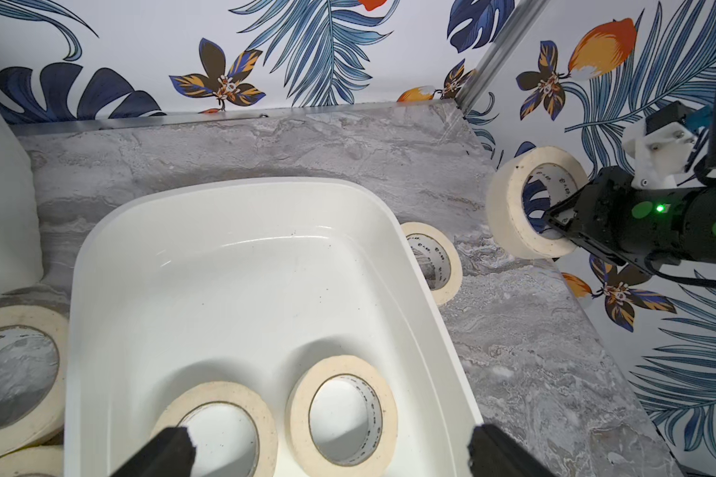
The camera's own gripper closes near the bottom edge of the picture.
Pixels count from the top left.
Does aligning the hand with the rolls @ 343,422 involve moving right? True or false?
True
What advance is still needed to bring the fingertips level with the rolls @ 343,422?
Estimated 18.0 centimetres.
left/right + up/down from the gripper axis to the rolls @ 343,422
It's 1.4 centimetres to the right and 21.8 centimetres down in the gripper's frame.
